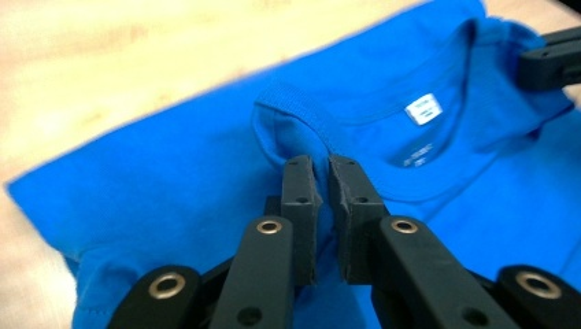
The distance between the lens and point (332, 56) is 0.204m.
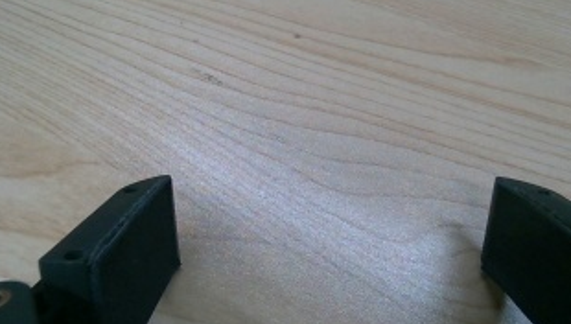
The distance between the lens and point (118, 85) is 0.131m.
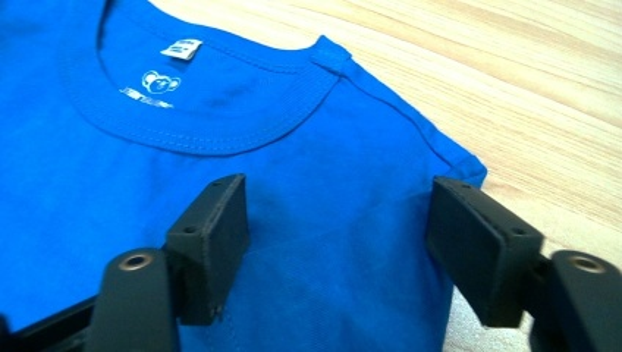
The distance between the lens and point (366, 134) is 0.110m.
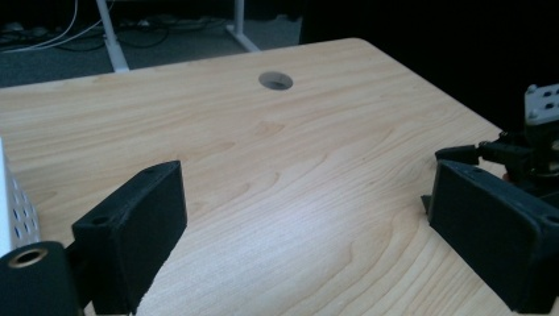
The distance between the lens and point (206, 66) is 0.408m.
